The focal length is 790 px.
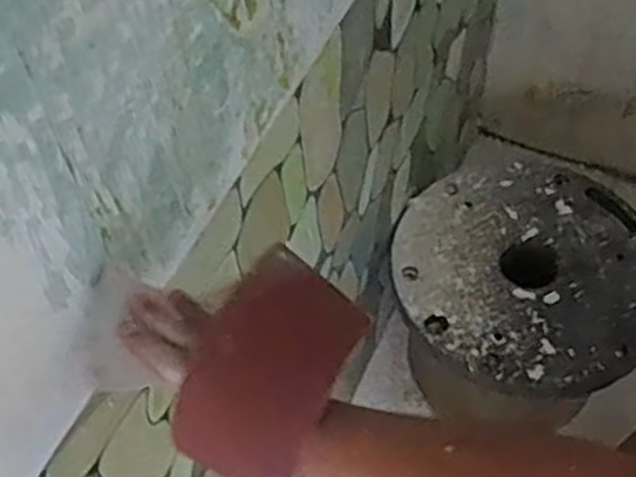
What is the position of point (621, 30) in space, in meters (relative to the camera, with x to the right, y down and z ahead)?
(0.649, -0.443, 1.680)

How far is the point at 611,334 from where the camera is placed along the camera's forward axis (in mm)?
1326

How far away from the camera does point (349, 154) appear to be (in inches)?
42.10

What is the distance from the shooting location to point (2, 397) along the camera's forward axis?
1.718 ft

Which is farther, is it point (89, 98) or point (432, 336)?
point (432, 336)

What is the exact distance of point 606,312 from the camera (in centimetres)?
135.2

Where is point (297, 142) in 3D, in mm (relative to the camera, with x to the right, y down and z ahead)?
(-22, -105, 868)

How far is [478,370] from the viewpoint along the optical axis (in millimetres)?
1302

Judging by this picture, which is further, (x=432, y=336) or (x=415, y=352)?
(x=415, y=352)

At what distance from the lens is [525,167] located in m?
1.527

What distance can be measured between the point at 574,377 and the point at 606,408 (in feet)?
1.706

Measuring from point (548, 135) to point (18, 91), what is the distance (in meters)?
1.707

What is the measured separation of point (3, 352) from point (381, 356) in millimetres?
1276

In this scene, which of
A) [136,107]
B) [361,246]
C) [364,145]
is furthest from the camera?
[361,246]

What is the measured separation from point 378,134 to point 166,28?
0.646 metres

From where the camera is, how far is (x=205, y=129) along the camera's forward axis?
65.9cm

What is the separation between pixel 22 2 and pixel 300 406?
29.6cm

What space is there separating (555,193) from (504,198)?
0.318 ft

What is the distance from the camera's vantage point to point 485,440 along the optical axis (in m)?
0.440

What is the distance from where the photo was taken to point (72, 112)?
0.484 meters

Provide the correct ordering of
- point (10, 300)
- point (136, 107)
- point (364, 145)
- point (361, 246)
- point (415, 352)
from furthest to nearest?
point (415, 352)
point (361, 246)
point (364, 145)
point (136, 107)
point (10, 300)

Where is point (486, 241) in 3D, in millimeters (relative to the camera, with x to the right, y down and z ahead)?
(310, 5, 1445)

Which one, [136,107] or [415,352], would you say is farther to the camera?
[415,352]
